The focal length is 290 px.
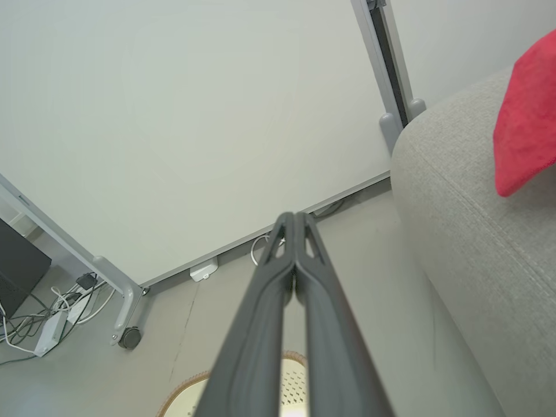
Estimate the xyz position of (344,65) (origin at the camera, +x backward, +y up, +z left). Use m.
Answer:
(-0.632, 0.327, -0.152)

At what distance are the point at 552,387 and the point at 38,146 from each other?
990 millimetres

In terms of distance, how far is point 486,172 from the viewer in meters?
0.254

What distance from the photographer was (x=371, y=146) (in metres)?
0.743

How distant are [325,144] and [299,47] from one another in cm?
23.6

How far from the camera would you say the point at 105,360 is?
2.993 feet

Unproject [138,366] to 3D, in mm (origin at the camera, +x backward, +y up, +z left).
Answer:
(-815, -448, 396)

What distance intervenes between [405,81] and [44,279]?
88.82 inches

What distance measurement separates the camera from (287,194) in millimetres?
817

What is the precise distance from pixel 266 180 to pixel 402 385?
55.5 centimetres

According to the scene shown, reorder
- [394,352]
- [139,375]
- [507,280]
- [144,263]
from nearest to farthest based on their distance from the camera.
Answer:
1. [507,280]
2. [394,352]
3. [139,375]
4. [144,263]

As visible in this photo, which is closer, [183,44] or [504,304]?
[504,304]

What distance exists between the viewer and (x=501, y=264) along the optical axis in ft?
0.687

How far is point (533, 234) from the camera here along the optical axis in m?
0.193

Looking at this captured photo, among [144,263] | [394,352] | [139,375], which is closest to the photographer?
[394,352]

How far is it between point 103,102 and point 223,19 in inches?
13.14

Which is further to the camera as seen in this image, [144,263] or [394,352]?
[144,263]

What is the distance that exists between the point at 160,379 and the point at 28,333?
0.978m

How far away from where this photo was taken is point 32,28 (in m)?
0.582

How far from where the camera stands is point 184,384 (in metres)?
0.490

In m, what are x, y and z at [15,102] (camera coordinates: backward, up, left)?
(-0.661, 0.245, 0.604)

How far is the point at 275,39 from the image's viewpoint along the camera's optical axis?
0.604m

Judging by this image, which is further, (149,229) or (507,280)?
(149,229)
